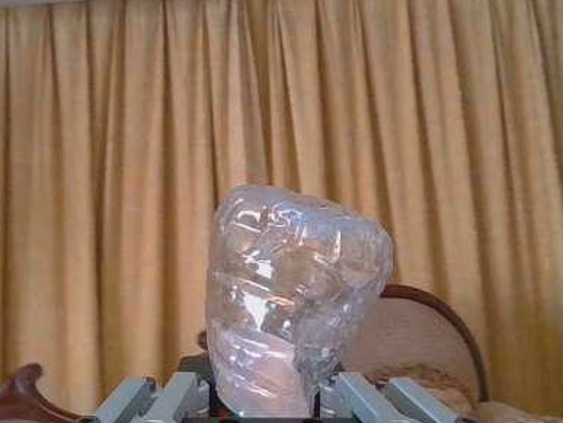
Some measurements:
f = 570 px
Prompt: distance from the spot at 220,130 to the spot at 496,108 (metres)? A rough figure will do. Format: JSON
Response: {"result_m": 1.1}

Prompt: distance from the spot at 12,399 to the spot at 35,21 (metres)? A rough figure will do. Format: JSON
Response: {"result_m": 1.6}

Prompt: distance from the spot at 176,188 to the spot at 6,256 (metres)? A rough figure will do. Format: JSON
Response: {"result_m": 0.8}

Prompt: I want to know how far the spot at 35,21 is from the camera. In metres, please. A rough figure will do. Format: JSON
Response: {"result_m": 2.4}

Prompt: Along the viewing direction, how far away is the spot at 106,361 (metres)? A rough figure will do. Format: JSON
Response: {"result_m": 2.2}

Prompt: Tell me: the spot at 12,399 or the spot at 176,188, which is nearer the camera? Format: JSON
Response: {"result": "spot at 12,399"}

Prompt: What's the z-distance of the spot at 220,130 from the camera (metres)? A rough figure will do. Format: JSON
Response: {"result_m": 2.3}

